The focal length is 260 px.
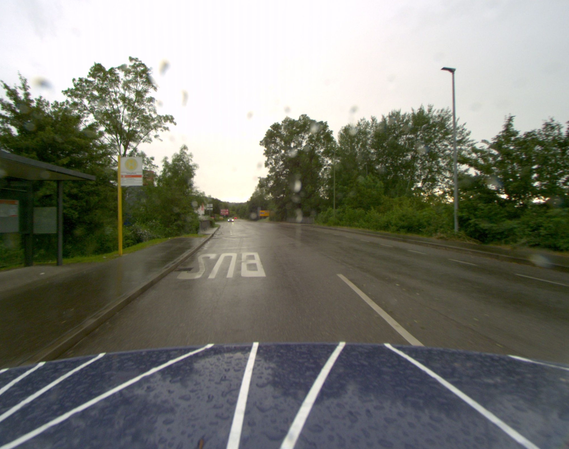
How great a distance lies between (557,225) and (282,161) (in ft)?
152

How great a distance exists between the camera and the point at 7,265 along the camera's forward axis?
23.4 feet

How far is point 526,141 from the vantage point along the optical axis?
440 inches

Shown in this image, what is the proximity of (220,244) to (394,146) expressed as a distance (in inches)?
1138

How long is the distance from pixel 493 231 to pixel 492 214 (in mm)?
1163

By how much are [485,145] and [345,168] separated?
32313mm

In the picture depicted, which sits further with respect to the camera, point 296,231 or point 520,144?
point 296,231

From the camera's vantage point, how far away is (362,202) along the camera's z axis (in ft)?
90.7

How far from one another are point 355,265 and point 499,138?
1151 centimetres

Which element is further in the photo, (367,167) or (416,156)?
(367,167)

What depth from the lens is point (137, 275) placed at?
6.15m

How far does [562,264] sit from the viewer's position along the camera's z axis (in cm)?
834

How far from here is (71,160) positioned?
9474 mm

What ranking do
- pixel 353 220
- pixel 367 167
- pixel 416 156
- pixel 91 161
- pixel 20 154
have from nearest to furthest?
pixel 20 154 → pixel 91 161 → pixel 353 220 → pixel 416 156 → pixel 367 167

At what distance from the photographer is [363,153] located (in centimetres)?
4348

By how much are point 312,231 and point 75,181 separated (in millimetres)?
18567

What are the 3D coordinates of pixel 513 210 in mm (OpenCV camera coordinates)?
(9517, -632, 11968)

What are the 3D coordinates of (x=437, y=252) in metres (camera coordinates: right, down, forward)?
(6.11, 1.11, 11.24)

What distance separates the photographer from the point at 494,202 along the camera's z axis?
1282 cm

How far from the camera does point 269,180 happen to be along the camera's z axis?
51546mm

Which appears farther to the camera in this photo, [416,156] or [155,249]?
[416,156]

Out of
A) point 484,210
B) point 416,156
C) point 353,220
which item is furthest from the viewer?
point 416,156

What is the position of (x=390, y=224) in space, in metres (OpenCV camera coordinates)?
(7.69, -0.06, 20.00)
